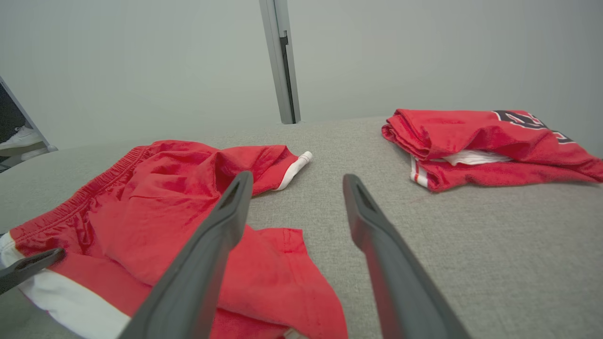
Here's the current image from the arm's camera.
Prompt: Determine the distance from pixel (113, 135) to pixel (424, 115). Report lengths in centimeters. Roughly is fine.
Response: About 102 cm, straight-line.

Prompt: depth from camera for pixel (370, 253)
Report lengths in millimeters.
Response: I'd say 77 mm.

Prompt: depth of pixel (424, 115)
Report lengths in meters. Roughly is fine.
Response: Depth: 0.33 m.

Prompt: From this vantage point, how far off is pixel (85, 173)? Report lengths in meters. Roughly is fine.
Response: It's about 0.37 m away.

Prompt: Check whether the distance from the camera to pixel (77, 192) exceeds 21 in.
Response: no

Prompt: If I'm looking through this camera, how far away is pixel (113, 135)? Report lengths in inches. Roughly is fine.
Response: The camera is 33 in from pixel (113, 135).

